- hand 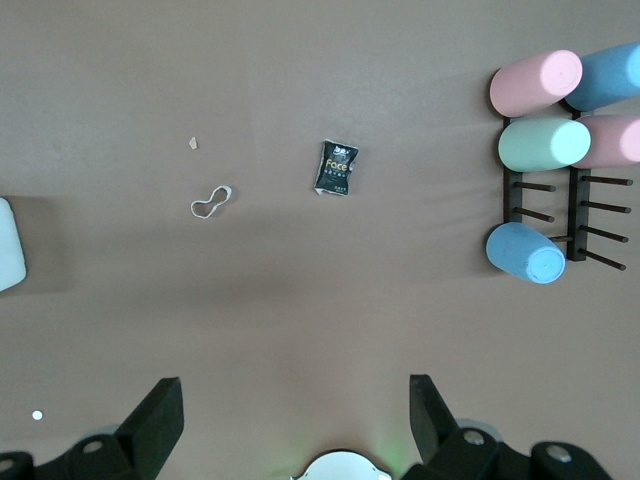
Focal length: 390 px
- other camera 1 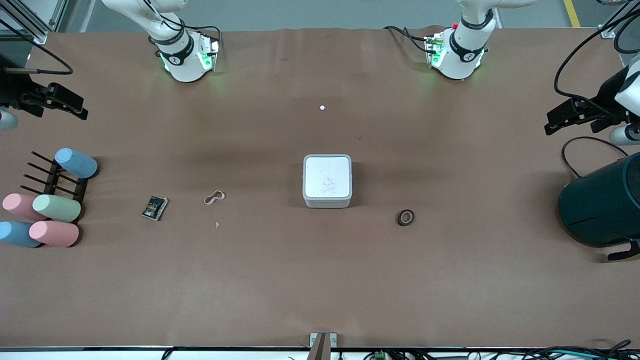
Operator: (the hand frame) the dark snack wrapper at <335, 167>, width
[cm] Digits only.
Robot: 4.8
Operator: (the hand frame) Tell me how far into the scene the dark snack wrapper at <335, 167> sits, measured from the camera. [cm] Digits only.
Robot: 59.4
